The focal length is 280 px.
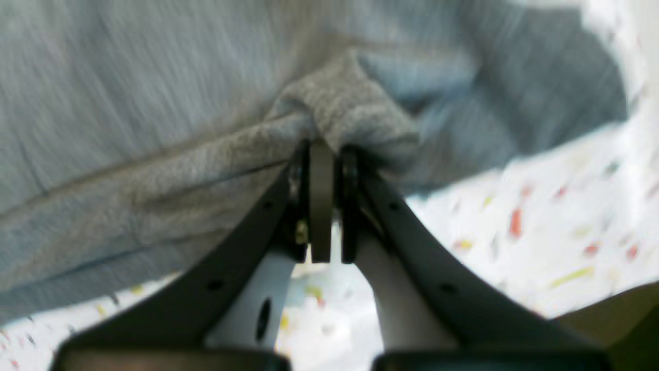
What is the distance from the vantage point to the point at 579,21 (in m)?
0.14

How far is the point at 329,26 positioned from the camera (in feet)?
0.45

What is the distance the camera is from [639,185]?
16.0 cm

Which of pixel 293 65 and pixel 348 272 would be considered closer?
pixel 293 65

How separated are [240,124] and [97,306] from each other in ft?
0.49

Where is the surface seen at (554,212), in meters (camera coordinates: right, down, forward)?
(0.137, 0.016, 0.171)

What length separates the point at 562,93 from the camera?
0.461ft

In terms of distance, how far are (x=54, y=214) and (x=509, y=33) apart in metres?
0.26

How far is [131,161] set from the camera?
0.509 ft

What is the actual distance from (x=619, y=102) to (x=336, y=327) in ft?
0.68

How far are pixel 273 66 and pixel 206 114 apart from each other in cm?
4.4

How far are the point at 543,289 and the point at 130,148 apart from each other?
0.852 feet

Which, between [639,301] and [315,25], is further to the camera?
[639,301]

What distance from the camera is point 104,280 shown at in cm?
17.0

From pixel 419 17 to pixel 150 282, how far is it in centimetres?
21.1

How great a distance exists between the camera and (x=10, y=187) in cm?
15.6

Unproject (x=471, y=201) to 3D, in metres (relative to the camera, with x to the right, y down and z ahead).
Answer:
(0.087, 0.009, 0.172)

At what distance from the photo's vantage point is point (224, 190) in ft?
0.50

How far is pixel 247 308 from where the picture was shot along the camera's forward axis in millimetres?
60

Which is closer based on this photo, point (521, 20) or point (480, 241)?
point (521, 20)

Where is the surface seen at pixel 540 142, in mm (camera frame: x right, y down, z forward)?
(113, -23, 150)
